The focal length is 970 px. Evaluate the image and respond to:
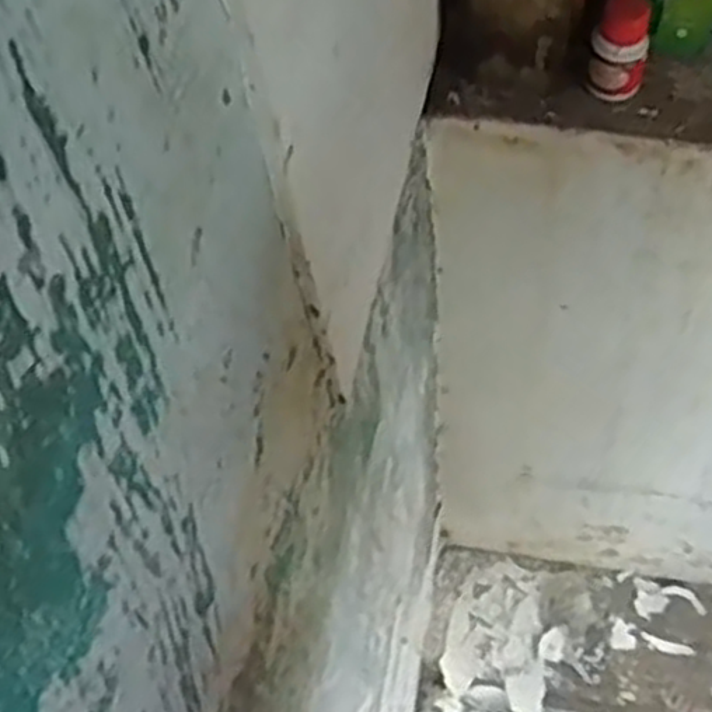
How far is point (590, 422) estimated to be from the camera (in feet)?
3.447

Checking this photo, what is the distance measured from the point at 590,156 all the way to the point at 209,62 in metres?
0.452

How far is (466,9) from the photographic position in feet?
2.155

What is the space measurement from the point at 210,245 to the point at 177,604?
0.134 m

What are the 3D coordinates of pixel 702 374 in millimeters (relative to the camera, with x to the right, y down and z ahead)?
(339, 19, 922)

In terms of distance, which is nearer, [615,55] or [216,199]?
[216,199]

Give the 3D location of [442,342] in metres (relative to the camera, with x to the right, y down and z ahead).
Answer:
(0.089, -0.014, 0.986)

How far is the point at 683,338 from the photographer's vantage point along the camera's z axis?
2.888ft

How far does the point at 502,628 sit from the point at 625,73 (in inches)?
37.78

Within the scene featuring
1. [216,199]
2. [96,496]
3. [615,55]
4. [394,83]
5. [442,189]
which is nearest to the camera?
[96,496]

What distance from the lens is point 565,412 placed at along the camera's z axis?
1.048 meters

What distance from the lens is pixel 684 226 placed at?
749 millimetres

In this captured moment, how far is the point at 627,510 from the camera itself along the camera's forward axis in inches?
49.15

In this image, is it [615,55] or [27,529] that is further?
[615,55]

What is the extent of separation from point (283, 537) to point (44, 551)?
25.6 cm

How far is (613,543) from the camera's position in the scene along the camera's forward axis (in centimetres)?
135.3

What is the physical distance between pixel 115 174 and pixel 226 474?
0.167 m

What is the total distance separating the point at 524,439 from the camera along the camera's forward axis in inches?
44.49

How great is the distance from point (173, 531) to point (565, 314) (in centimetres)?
61.2

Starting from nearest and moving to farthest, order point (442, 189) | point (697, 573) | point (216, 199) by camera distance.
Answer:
1. point (216, 199)
2. point (442, 189)
3. point (697, 573)

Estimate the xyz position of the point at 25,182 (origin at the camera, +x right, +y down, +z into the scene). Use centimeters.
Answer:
(-7.6, -4.0, 23.4)

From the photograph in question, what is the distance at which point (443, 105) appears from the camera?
0.726 m

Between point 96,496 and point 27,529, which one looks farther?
point 96,496
